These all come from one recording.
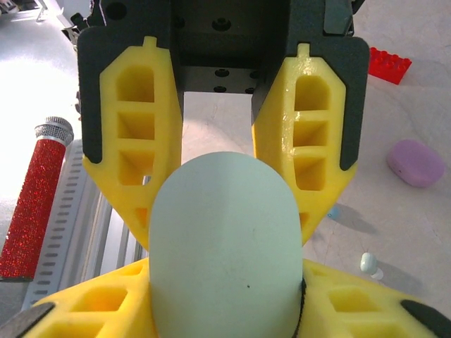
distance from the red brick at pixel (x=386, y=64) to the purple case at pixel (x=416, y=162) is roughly 16.2cm
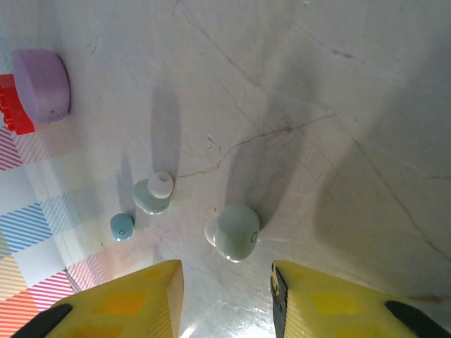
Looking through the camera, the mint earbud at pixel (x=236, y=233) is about 9.3cm away.
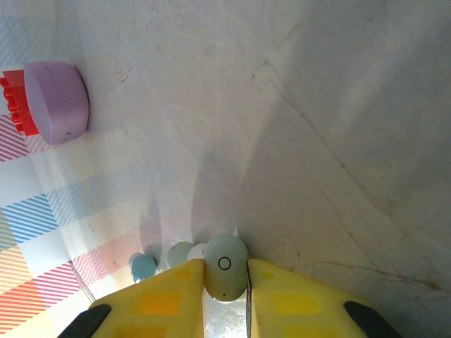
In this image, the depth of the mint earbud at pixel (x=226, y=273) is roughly 8.7cm.
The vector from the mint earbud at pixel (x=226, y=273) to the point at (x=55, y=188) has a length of 41.5cm.
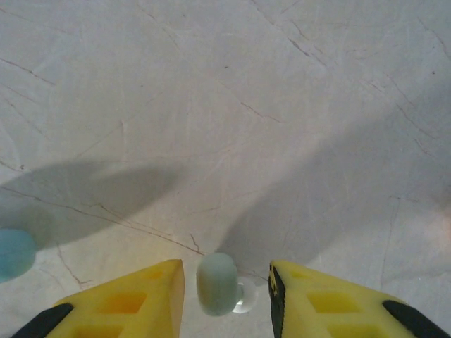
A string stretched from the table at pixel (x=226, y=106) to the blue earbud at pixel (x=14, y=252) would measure 7.4cm.
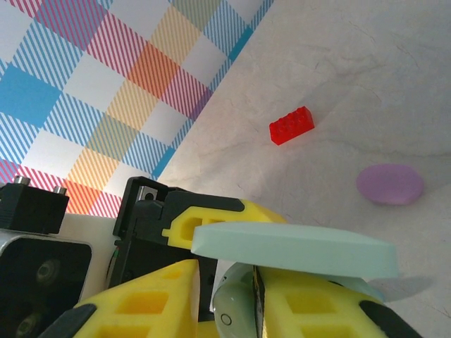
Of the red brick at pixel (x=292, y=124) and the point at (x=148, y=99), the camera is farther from the point at (x=148, y=99).
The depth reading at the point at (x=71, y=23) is 49.2cm.
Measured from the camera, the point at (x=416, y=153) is 30.0cm away.
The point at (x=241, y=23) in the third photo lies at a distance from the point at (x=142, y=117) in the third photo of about 6.9cm.
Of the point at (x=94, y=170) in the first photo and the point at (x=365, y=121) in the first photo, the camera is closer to the point at (x=94, y=170) in the first photo.
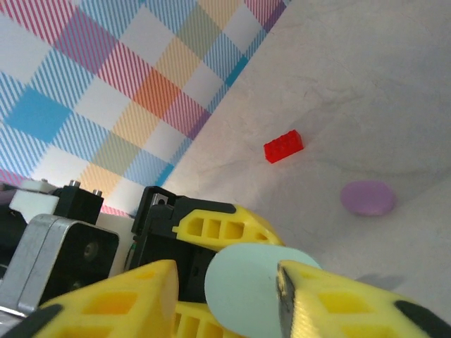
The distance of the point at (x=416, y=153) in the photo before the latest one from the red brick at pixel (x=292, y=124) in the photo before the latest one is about 16.0cm.
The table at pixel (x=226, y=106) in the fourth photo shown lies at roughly 9.2cm from the camera.
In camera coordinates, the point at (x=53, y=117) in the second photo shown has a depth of 20.6cm.
